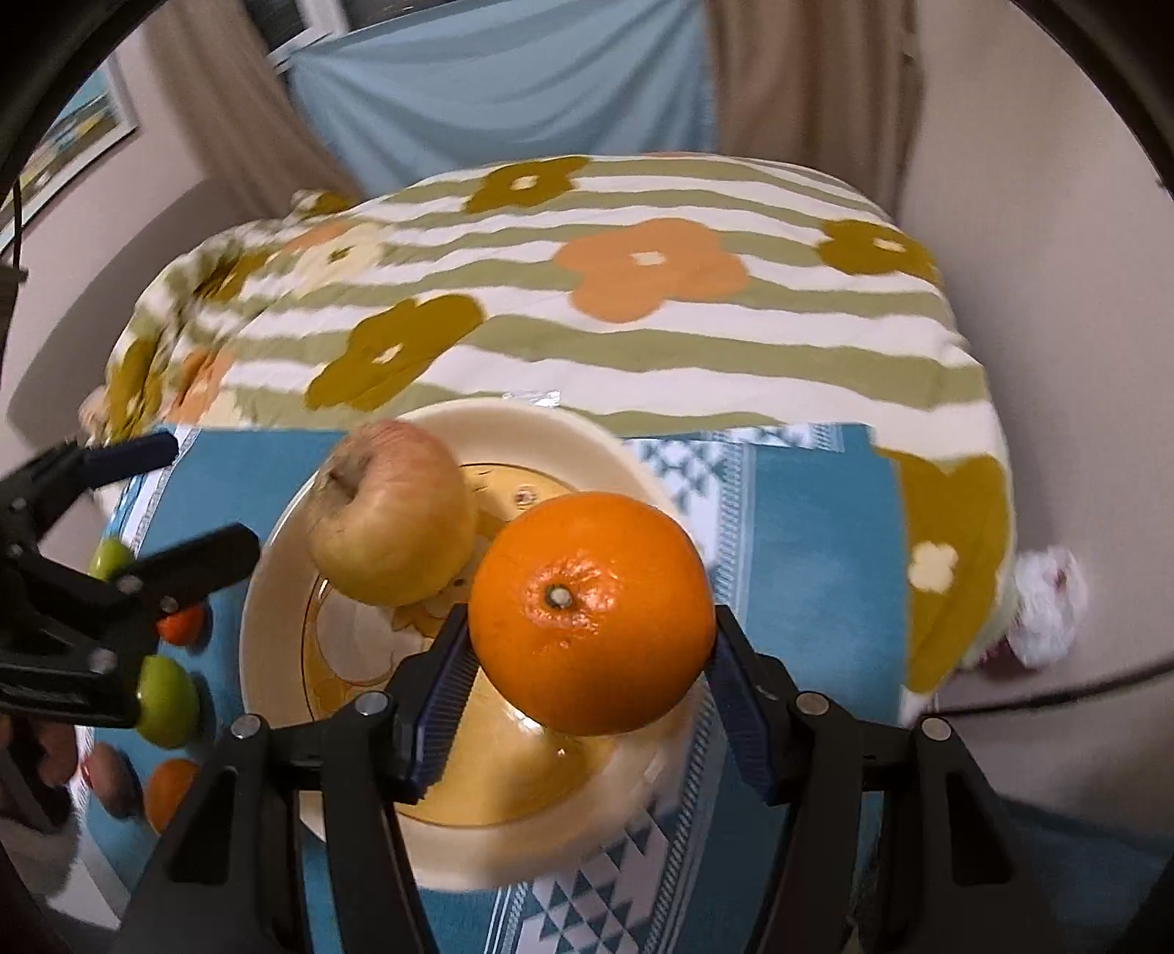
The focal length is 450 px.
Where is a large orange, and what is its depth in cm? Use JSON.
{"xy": [588, 601], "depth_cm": 9.1}
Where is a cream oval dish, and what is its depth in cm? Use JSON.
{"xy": [523, 800], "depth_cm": 13.7}
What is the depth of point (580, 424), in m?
0.18
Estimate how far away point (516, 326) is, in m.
0.56
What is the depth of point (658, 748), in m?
0.12
